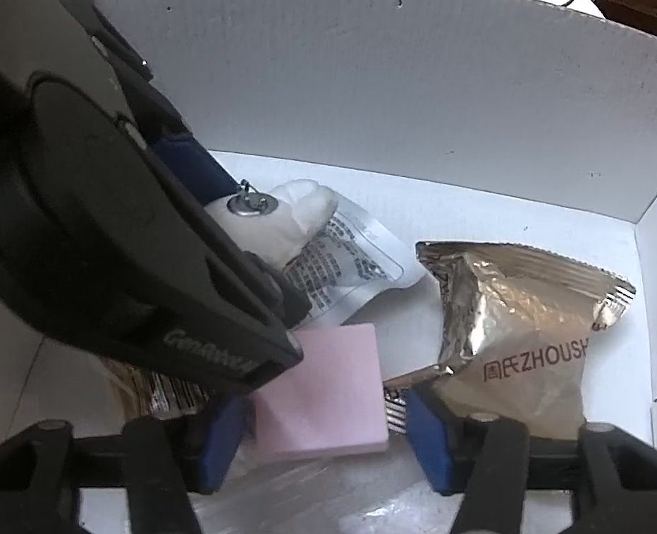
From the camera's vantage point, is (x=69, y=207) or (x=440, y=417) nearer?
(x=69, y=207)

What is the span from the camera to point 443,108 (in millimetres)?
216

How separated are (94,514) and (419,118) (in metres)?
0.211

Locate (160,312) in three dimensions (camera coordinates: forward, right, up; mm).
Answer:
(80, -27, -7)

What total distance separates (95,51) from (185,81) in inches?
4.74

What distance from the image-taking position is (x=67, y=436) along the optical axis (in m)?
0.084

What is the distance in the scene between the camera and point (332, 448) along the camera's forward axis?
141 millimetres

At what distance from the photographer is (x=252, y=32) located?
19.9cm

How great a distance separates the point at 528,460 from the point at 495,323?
0.085 meters

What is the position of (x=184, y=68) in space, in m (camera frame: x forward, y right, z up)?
(0.219, -0.065, 0.089)

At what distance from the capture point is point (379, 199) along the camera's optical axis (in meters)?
0.249

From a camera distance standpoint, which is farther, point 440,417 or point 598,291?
point 598,291

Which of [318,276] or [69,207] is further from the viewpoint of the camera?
[318,276]

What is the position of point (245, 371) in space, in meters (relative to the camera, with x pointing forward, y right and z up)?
(0.112, -0.018, -0.023)

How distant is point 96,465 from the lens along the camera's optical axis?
0.085 m

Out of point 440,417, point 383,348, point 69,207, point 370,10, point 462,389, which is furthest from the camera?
point 383,348

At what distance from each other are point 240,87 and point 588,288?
0.173 meters

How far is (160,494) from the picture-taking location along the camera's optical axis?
2.65 inches

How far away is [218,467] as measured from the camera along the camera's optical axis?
0.101 m

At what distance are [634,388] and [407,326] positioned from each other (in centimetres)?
10.9

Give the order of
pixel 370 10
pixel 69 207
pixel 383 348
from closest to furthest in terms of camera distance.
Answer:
pixel 69 207
pixel 370 10
pixel 383 348

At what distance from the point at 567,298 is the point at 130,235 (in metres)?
0.159

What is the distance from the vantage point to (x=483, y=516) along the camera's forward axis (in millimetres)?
64
